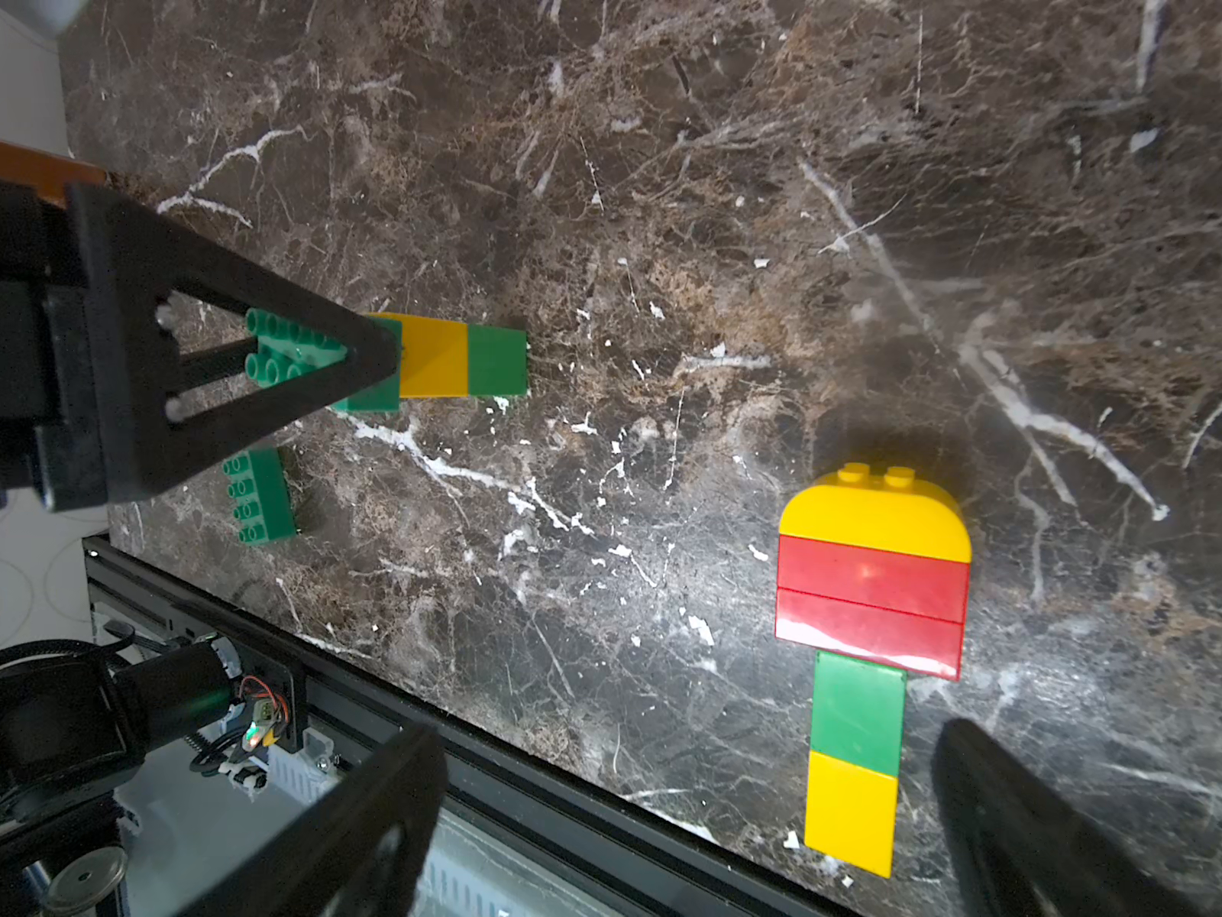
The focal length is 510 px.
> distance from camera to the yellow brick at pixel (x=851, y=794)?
19.1 centimetres
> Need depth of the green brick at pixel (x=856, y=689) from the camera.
18.6 centimetres
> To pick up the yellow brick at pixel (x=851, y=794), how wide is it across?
3.2 centimetres
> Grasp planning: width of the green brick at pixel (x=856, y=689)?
3.2 centimetres
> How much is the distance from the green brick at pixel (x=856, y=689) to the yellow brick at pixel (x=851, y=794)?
3.9 centimetres
